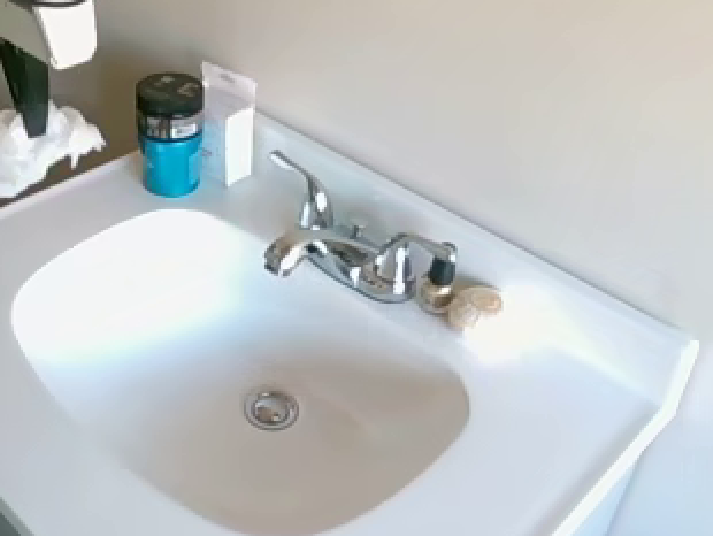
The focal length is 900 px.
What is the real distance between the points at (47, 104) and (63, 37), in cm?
13.2
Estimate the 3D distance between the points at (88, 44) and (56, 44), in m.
0.028
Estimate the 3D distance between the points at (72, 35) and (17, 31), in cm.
6.6
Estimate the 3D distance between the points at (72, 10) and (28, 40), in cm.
5.6
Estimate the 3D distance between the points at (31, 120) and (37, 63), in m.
0.058
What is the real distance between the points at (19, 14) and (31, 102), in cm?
10.1
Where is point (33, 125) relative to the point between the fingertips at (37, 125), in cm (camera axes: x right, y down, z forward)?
-0.1, 0.1, -1.3
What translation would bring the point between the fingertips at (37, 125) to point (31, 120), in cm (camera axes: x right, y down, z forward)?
-0.2, -0.2, -1.8
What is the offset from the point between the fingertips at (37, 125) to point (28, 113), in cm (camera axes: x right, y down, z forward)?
-0.3, -0.8, -2.3
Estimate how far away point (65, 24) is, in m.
0.685
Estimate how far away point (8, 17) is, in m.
0.735
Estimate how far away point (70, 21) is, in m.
0.687
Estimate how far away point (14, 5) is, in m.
0.716
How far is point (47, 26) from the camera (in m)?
0.677
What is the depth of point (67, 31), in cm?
68.8
